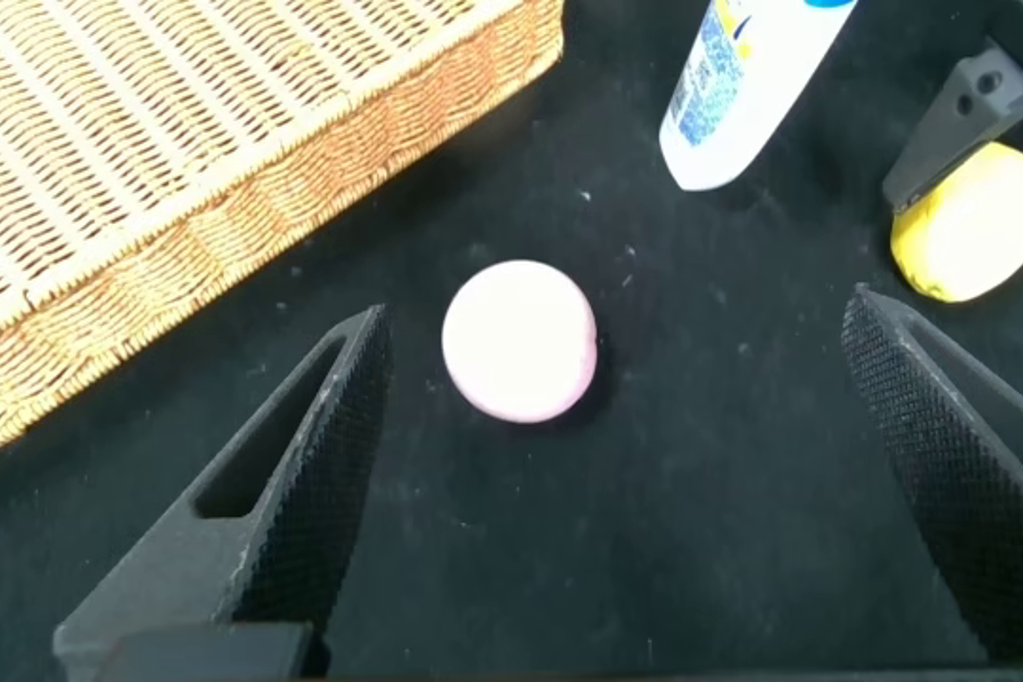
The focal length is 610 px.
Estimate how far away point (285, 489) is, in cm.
7.5
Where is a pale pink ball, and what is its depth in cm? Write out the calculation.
Location: (518, 334)
Edges: (519, 262), (519, 421)
Apparent span = 421 - 262 = 159 px
Physical span ≈ 6.6 cm
Distance from the camera = focal length · physical span / apparent span = 610 · 6.6 / 159 = 25.3 cm
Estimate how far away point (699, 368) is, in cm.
29.3
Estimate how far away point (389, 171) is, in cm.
30.3
